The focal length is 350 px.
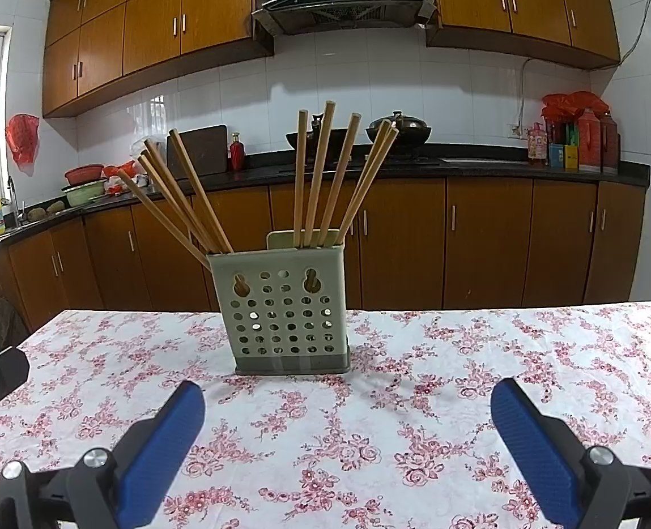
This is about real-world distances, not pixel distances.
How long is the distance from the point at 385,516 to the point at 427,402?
13.3cm

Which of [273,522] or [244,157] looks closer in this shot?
[273,522]

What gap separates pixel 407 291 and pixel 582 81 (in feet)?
5.992

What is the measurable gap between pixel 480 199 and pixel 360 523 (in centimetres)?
143.0

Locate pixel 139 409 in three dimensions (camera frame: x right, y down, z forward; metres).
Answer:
(-0.202, 0.150, 0.312)

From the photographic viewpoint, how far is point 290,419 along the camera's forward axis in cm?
29.7

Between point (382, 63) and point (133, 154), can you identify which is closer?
point (382, 63)

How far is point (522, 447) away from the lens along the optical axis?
7.9cm

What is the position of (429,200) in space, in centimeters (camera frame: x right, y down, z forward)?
(43.4, -27.6, 141.1)

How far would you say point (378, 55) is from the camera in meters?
1.722

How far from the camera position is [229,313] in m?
0.346

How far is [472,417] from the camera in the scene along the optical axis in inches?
10.80

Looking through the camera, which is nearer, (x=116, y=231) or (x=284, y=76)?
(x=116, y=231)

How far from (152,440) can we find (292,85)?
2.073 m

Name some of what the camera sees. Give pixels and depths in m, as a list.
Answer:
- perforated holder (288, 310): 0.340 m
- worktop (577, 372): 0.305 m

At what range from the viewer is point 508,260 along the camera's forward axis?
4.739ft

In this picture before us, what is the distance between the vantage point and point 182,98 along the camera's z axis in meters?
1.916

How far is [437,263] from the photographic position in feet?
4.902
